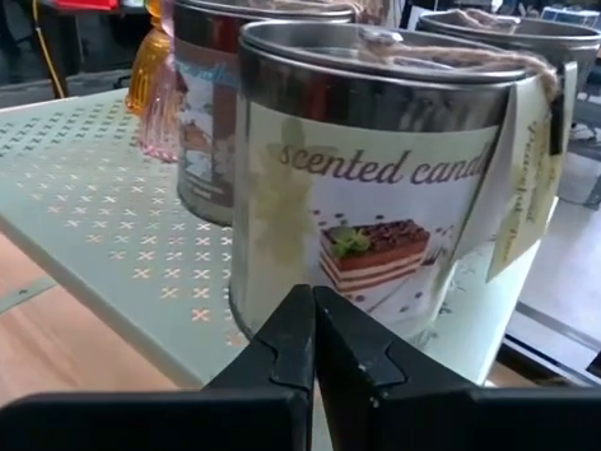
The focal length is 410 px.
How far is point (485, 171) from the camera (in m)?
0.098
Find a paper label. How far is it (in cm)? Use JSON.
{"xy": [349, 221], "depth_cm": 9.7}
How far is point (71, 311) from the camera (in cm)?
33.5
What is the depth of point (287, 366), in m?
0.064
